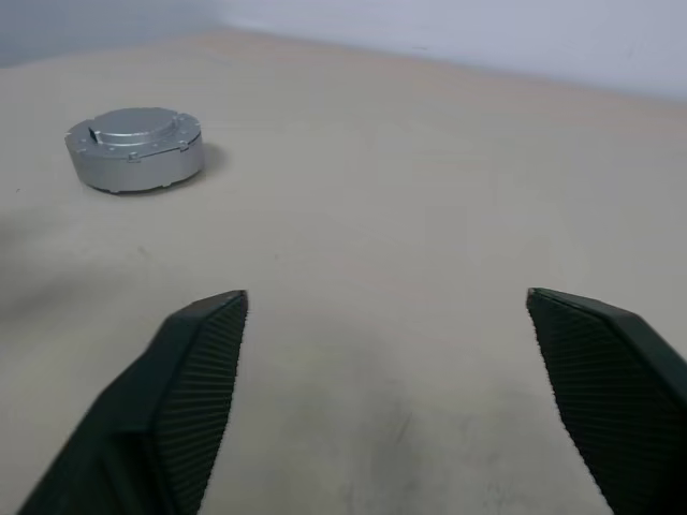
**Which is the far one, the surface at (x=657, y=406) or the surface at (x=339, y=474)?
(A) the surface at (x=339, y=474)
(B) the surface at (x=657, y=406)**
(A) the surface at (x=339, y=474)

**Could you estimate how far the surface at (x=177, y=189) is from the camera?
(A) 45.0 cm
(B) 69.3 cm
(C) 106.6 cm
(D) 29.2 cm**
(D) 29.2 cm

**Find the depth of the surface at (x=194, y=471).
(A) 6.8 cm
(B) 11.9 cm**
(A) 6.8 cm

**In terms of distance from the camera, does the surface at (x=184, y=323) exceed the surface at (x=116, y=165)?
(A) No
(B) Yes**
(A) No

**What depth would a depth sensor at the camera report for the surface at (x=86, y=166)?
(A) 27.6 cm
(B) 192.6 cm
(C) 52.7 cm
(D) 100.8 cm**
(A) 27.6 cm

